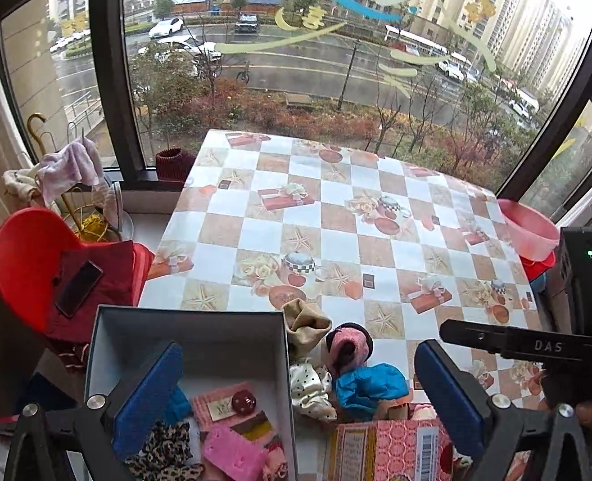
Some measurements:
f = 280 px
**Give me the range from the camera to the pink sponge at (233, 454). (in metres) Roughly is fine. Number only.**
0.21

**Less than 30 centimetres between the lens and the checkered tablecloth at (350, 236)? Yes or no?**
no

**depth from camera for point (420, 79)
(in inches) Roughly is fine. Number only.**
30

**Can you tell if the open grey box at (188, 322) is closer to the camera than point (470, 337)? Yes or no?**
no

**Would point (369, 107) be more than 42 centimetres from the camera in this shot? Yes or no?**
yes

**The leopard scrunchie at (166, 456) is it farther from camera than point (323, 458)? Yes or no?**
no

